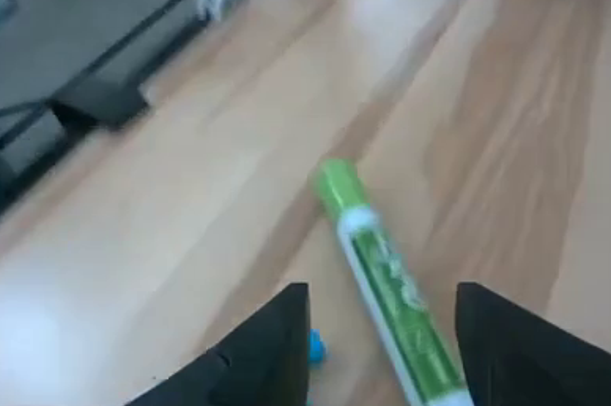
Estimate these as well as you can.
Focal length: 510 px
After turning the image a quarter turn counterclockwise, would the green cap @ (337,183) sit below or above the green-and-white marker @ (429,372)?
below

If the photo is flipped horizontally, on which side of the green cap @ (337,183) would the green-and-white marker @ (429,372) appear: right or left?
left

